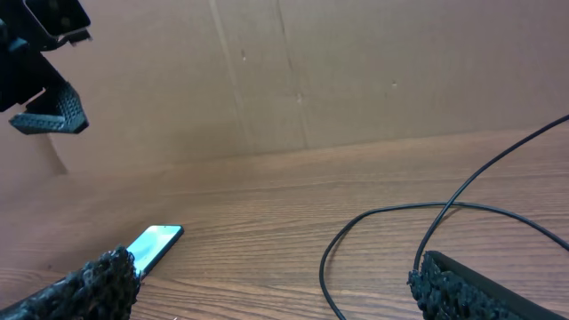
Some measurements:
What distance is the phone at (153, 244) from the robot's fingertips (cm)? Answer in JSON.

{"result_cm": 41.4}

